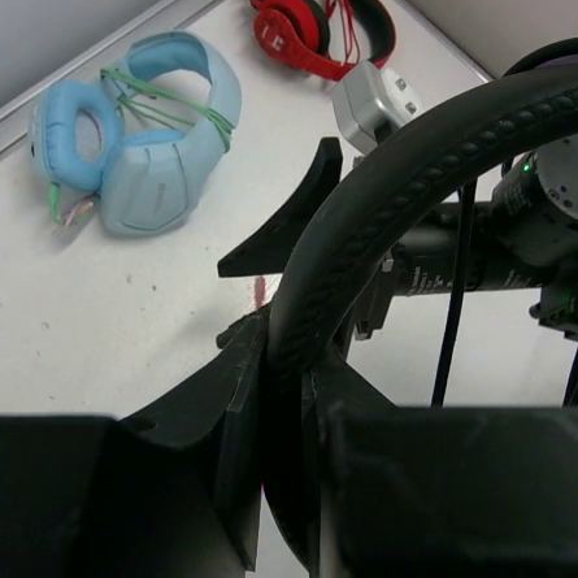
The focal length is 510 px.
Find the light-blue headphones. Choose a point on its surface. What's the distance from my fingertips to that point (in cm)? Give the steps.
Where the fingertips would meet: at (284, 329), depth ≈ 14.9 cm
Light-blue headphones: at (147, 174), depth ≈ 45.9 cm
Forward = object depth - fingertip depth = 45.9 - 14.9 = 31.0 cm
Right of the fingertips ≈ -13.7 cm
Down from the fingertips ≈ -10.6 cm
Straight-line distance = sqrt(forward^2 + right^2 + down^2) = sqrt(31.0^2 + (-13.7)^2 + (-10.6)^2) = 35.5 cm
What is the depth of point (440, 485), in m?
0.032
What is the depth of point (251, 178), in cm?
58.9
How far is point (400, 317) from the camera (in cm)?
58.9
